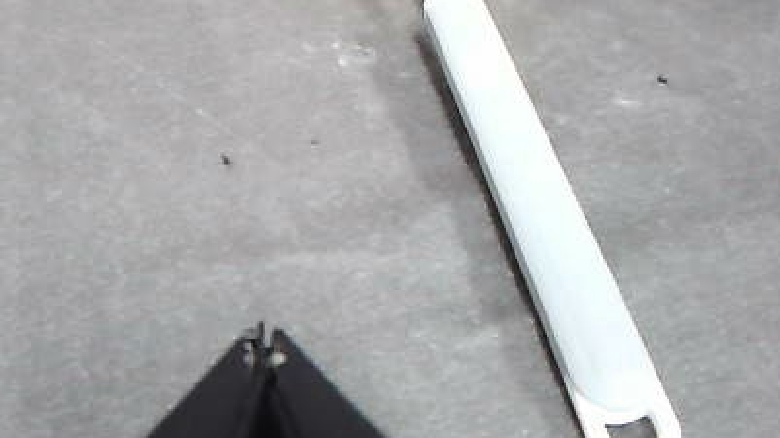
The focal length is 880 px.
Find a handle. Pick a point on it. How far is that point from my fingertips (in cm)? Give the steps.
Where the fingertips would meet: pixel (263, 361), depth ≈ 13.3 cm
Handle: pixel (613, 386), depth ≈ 19.7 cm
Ahead = object depth - fingertip depth = 19.7 - 13.3 = 6.4 cm
Right of the fingertips ≈ 7.8 cm
Down from the fingertips ≈ 1.8 cm
Distance = √(ahead² + right² + down²) = √(6.4² + 7.8² + 1.8²) = 10.2 cm
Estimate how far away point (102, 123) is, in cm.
28.0
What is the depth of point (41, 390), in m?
0.211
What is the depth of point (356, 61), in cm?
30.1
